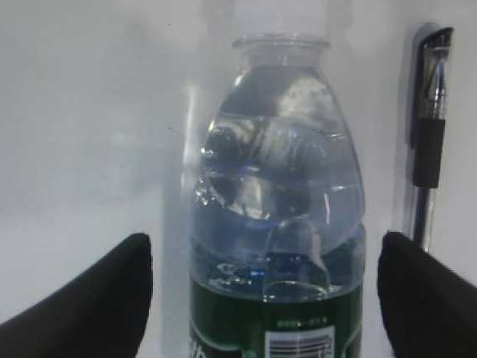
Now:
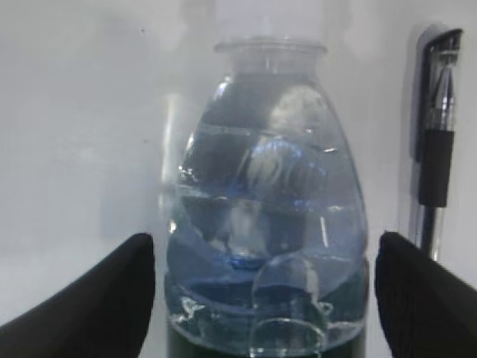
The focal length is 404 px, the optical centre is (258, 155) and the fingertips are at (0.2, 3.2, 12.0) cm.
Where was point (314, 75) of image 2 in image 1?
[319, 67]
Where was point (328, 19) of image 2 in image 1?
[331, 18]
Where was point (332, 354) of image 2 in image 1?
[333, 301]
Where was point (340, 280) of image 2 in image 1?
[340, 240]
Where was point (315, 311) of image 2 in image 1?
[318, 266]
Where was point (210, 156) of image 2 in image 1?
[229, 139]
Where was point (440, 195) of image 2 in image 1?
[432, 177]
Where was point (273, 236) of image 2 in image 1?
[282, 204]
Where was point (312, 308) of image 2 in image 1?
[316, 263]
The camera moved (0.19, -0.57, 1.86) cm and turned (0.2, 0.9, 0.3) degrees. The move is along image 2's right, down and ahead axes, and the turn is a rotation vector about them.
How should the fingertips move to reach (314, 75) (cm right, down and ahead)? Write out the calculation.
In image 1: (319, 67)
Lens distortion: small
Without the rotation = (319, 67) rotated by (-0.2, -0.9, -0.3) degrees = (312, 68)
Disparity in y = 68 − 75 = -7 px, too small to triangulate
Depth by eye ≈ 14.9 cm
Right of the camera = (x − centre x) × depth / focal length = (314 − 258) × 14.9 / 404 = 2.1 cm
Down from the camera = (y − centre y) × depth / focal length = (75 − 155) × 14.9 / 404 = -3.0 cm
Offset = (right, down, depth) − fingertips = (2.1, -3.0, 14.9) − (0.2, 3.2, 12.0) = (1.9, -6.2, 2.9) cm
If I closed now, would that point be between the fingertips? no
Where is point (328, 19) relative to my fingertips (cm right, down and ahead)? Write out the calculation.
In image 1: (331, 18)
Lens distortion: small
Without the rotation = (331, 18) rotated by (-0.2, -0.9, -0.3) degrees = (324, 20)
Disparity in x = 324 − 328 = -4 px, too small to triangulate
Depth by eye ≈ 14.8 cm
Right of the camera = (x − centre x) × depth / focal length = (328 − 258) × 14.8 / 404 = 2.6 cm
Down from the camera = (y − centre y) × depth / focal length = (19 − 155) × 14.8 / 404 = -5.0 cm
Offset = (right, down, depth) − fingertips = (2.6, -5.0, 14.8) − (0.2, 3.2, 12.0) = (2.4, -8.2, 2.8) cm
If I closed now, would that point be between the fingertips? no
